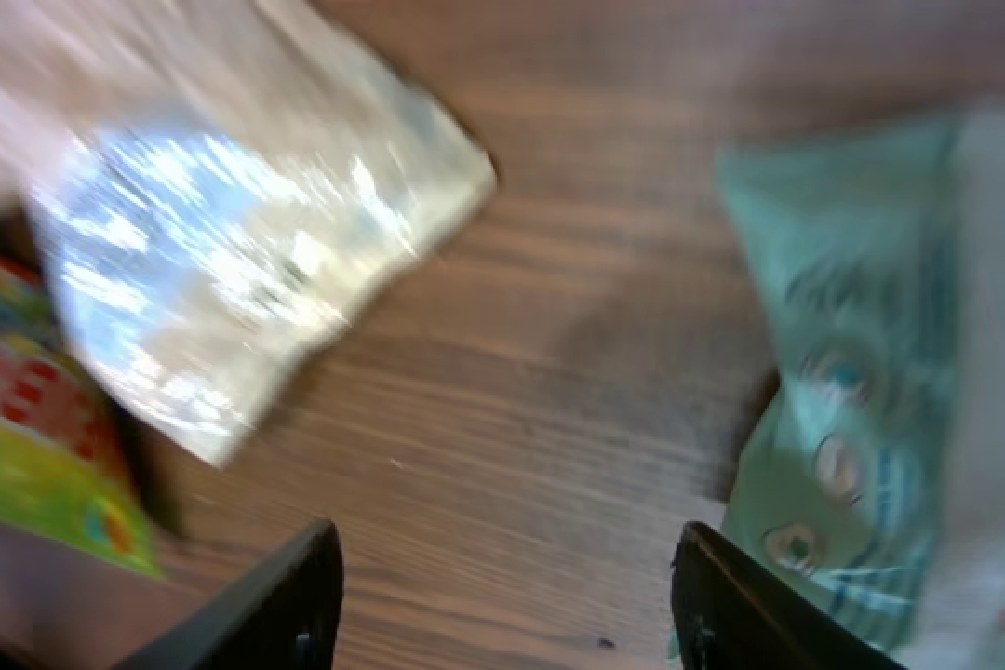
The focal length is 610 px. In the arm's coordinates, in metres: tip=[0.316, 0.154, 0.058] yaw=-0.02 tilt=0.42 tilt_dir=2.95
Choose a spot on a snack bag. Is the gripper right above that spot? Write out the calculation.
Snack bag: pixel (19, 458)
Spot straight below the gripper: (615, 379)
Error right in the image ≈ -0.201 m
Error up in the image ≈ -0.052 m
Image right, in the arm's axes = (cos(yaw), sin(yaw)) = (cos(-0.02), sin(-0.02)) = (1.000, -0.020)
Image up, in the arm's axes = (-sin(yaw), cos(yaw)) = (0.020, 1.000)
Move = error right × image right + error up × image up = -0.201 × (1.000, -0.020) + (-0.052) × (0.020, 1.000) = (-0.202, -0.048) m
Target = tip + move = (0.316, 0.154) + (-0.202, -0.048) = (0.114, 0.106) m
Distance to move = √((-0.202)² + (-0.048)²) = 0.208 m
Lined up (within 0.02 m)? 0.208 ≥ 0.02, so no
